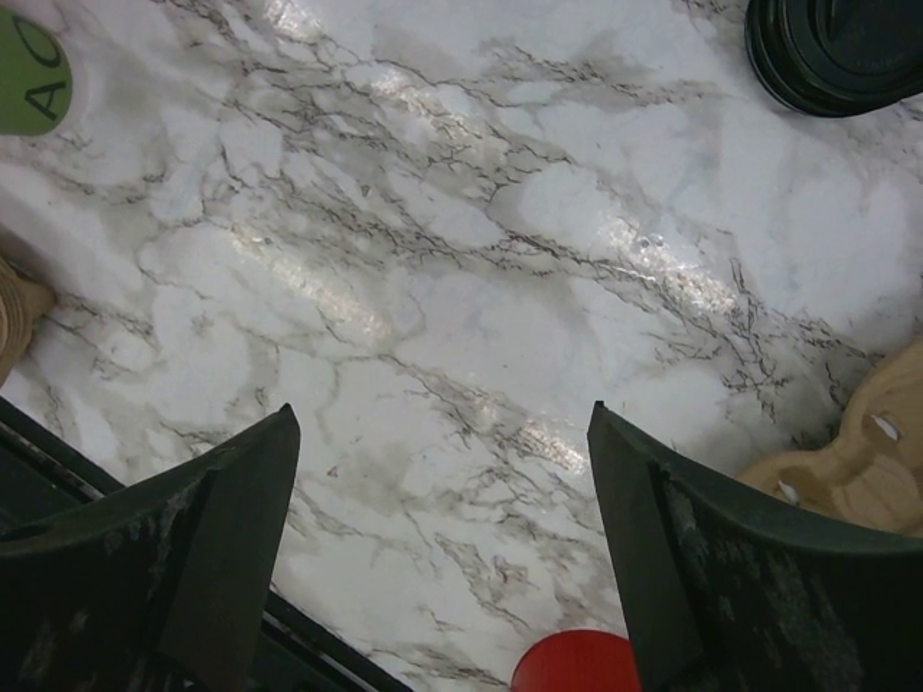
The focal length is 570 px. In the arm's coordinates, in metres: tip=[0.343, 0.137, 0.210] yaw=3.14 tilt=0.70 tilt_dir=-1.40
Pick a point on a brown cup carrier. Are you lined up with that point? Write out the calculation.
Brown cup carrier: at (863, 482)
Spot straight below the gripper: (502, 323)
Offset right in the picture ~ 0.186 m
Offset up in the picture ~ -0.074 m
Picture right, in the arm's axes = (cos(yaw), sin(yaw)) = (cos(3.14), sin(3.14)) = (-1.000, 0.002)
Picture up, in the arm's axes = (-sin(yaw), cos(yaw)) = (-0.002, -1.000)
Move = offset right * picture right + offset up * picture up = 0.186 * (-1.000, 0.002) + (-0.074) * (-0.002, -1.000) = (-0.186, 0.074) m
Goal = tip + move = (0.343, 0.137) + (-0.186, 0.074) = (0.157, 0.211) m
Length of the move = sqrt((-0.186)**2 + 0.074**2) = 0.200 m
Lined up (within 0.02 m)? 0.200 >= 0.02, so no
